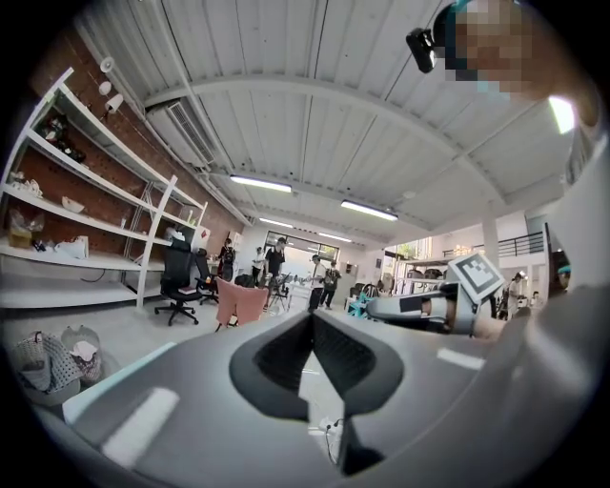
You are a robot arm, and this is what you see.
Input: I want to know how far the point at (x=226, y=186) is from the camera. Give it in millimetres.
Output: About 3713 mm from the camera.
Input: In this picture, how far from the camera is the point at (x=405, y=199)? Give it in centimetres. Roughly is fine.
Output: That's 251 cm.
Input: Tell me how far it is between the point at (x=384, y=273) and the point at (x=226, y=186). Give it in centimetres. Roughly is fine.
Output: 598 cm or so.
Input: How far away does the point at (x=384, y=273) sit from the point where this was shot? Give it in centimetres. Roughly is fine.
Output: About 484 cm.
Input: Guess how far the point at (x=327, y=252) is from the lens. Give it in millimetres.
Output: Estimated at 4900 mm.
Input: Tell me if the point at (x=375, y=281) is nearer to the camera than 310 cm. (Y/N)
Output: N.
